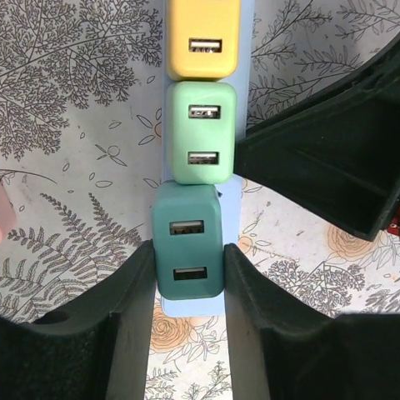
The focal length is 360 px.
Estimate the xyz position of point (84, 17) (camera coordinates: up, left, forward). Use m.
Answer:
(0.097, 0.061, 0.189)

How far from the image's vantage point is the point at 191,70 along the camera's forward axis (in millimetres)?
134

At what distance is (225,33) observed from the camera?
13.2 centimetres

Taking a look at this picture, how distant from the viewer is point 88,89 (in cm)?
19.9

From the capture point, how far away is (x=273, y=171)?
0.18m

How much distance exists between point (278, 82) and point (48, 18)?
131 millimetres

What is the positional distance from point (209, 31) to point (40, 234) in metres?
0.16

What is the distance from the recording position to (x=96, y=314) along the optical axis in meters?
0.08

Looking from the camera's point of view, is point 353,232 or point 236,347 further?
point 353,232

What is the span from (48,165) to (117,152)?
0.136 ft

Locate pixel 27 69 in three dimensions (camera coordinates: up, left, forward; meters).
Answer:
(0.071, 0.094, 0.193)

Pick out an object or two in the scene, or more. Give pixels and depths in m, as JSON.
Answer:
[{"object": "green plug", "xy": [200, 132], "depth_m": 0.140}, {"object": "light blue power strip", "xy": [232, 196], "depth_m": 0.197}, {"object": "teal plug", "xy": [189, 251], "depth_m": 0.130}, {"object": "yellow plug", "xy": [202, 37], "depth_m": 0.131}]

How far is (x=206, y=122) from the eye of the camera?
13.9 centimetres

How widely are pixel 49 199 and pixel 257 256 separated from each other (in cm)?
13.7

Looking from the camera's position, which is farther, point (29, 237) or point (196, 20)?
point (29, 237)

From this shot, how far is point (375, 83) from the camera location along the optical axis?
13.5cm

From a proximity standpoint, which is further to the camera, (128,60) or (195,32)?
(128,60)

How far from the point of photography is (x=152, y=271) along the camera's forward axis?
13.1 cm
